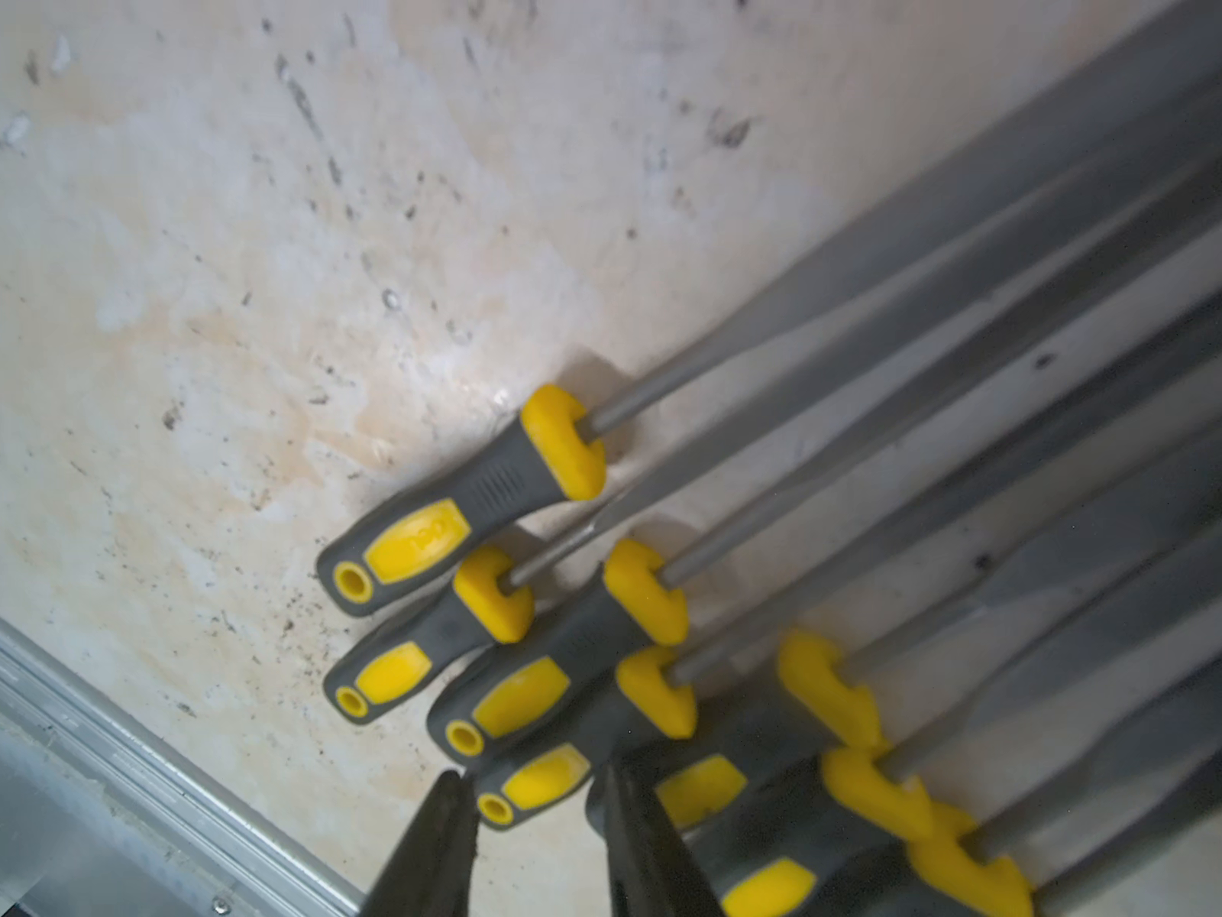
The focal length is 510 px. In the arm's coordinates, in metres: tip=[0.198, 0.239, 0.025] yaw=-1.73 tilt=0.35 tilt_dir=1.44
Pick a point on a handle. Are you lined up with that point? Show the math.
Handle: at (547, 776)
Going straight down, the gripper lands at: (547, 771)
Gap right in the picture ≈ 0.001 m
Gap up in the picture ≈ 0.006 m
Picture right, in the arm's axes = (cos(yaw), sin(yaw)) = (cos(-1.73), sin(-1.73)) = (-0.159, -0.987)
Picture up, in the arm's axes = (-sin(yaw), cos(yaw)) = (0.987, -0.159)
Move = gap right * picture right + gap up * picture up = 0.001 * (-0.159, -0.987) + 0.006 * (0.987, -0.159) = (0.006, -0.002) m
Target = tip + move = (0.198, 0.239) + (0.006, -0.002) = (0.204, 0.237) m
Length of the move = sqrt(0.006^2 + (-0.002)^2) = 0.006 m
Lined up (within 0.02 m)? 0.006 < 0.02, so yes
